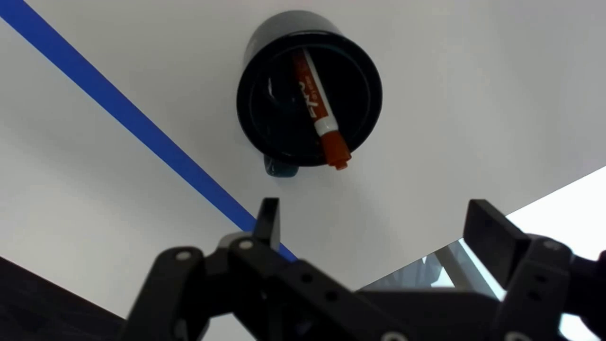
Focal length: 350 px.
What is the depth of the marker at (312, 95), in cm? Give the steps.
Physical size ≈ 9.5 cm
Endpoints: (295, 54), (343, 169)
Apparent size = √((343 − 295)² + (169 − 54)²) = 125 px
Depth = focal length × physical size ÷ apparent size = 350 × 9.5 ÷ 125 = 26.6 cm
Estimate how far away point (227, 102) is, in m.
0.326
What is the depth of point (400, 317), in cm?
8.6
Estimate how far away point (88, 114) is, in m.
0.318
